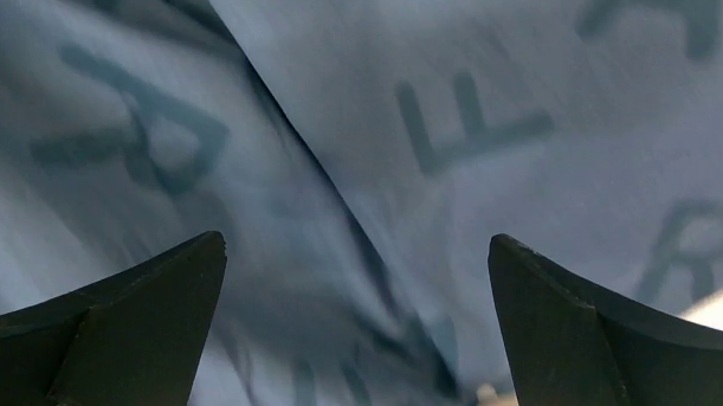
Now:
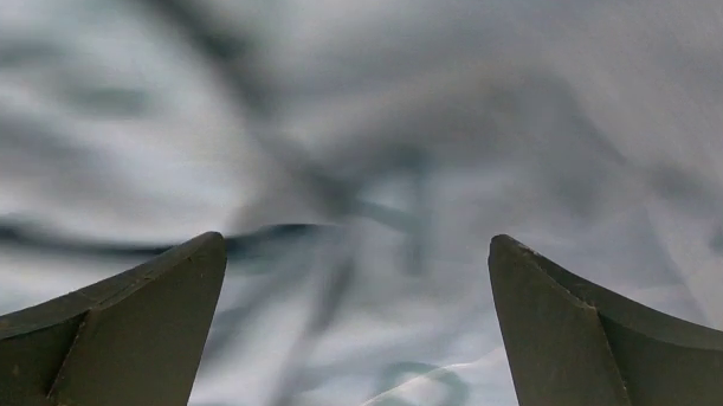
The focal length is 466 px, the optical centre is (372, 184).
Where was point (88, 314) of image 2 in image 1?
on the gripper
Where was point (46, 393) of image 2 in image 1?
on the gripper
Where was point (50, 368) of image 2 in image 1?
on the gripper
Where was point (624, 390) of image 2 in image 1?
on the gripper
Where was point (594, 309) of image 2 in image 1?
on the gripper
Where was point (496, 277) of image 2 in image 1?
on the gripper
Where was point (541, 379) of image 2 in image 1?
on the gripper
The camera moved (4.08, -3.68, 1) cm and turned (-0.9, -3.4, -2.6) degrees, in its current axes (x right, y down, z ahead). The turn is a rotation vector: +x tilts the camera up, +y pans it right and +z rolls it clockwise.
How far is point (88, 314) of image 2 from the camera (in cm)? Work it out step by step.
Same point in image 1: it moves with the camera, so can't triangulate
Estimated depth ≈ 8.2 cm
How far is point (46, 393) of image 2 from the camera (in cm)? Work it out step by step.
Same point in image 1: it moves with the camera, so can't triangulate
Estimated depth ≈ 7.0 cm
